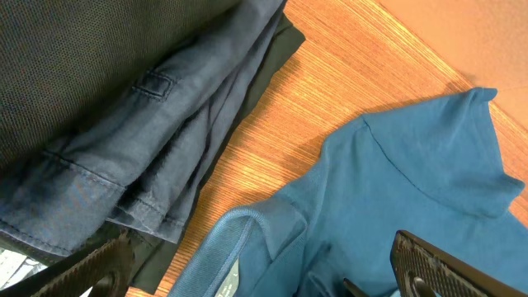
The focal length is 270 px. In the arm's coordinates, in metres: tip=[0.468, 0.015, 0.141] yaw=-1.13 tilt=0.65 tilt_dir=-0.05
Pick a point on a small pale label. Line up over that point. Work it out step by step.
Small pale label: at (229, 284)
Going straight down, the gripper lands at: (204, 203)
Gap right in the picture ≈ 0.023 m
Gap up in the picture ≈ -0.069 m
Picture right, in the arm's axes = (cos(yaw), sin(yaw)) = (cos(-1.13), sin(-1.13)) = (0.427, -0.904)
Picture up, in the arm's axes = (-sin(yaw), cos(yaw)) = (0.904, 0.427)
Move = gap right * picture right + gap up * picture up = 0.023 * (0.427, -0.904) + (-0.069) * (0.904, 0.427) = (-0.053, -0.050) m
New position = tip + move = (0.468, 0.015) + (-0.053, -0.050) = (0.415, -0.035) m
Length of the move = sqrt((-0.053)^2 + (-0.050)^2) = 0.073 m
Already lined up (within 0.02 m)? 0.073 >= 0.02, so no
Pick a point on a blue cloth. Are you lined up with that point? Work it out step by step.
Blue cloth: at (406, 174)
Going straight down, the gripper lands at: (204, 203)
Gap right in the picture ≈ 0.231 m
Gap up in the picture ≈ 0.029 m
Picture right, in the arm's axes = (cos(yaw), sin(yaw)) = (cos(-1.13), sin(-1.13)) = (0.427, -0.904)
Picture up, in the arm's axes = (-sin(yaw), cos(yaw)) = (0.904, 0.427)
Move = gap right * picture right + gap up * picture up = 0.231 * (0.427, -0.904) + 0.029 * (0.904, 0.427) = (0.125, -0.196) m
New position = tip + move = (0.468, 0.015) + (0.125, -0.196) = (0.593, -0.181) m
Length of the move = sqrt(0.125^2 + (-0.196)^2) = 0.232 m
Lined up (within 0.02 m)? 0.232 >= 0.02, so no
